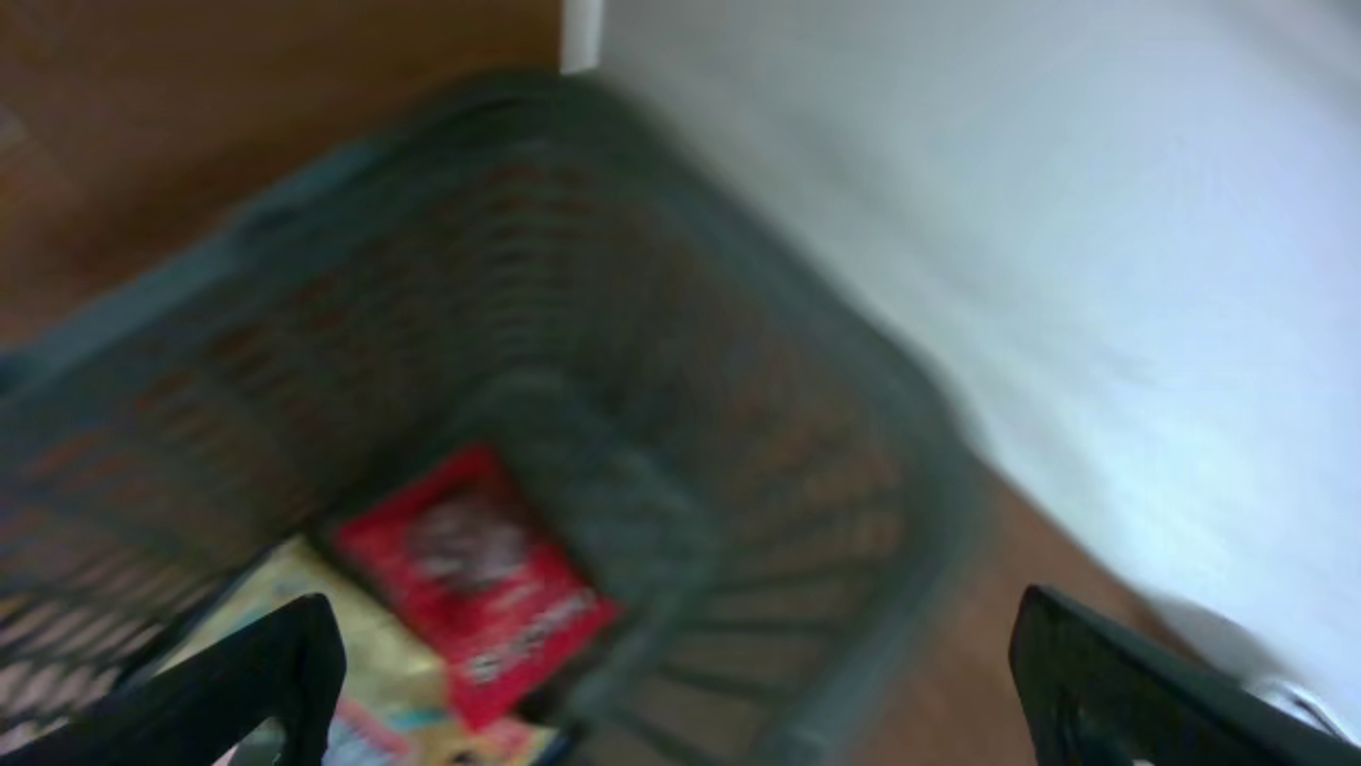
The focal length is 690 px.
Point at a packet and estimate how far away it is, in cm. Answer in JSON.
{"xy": [464, 562], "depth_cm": 45.2}
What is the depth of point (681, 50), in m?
0.576
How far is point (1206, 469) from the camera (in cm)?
49.2
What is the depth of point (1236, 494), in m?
0.489
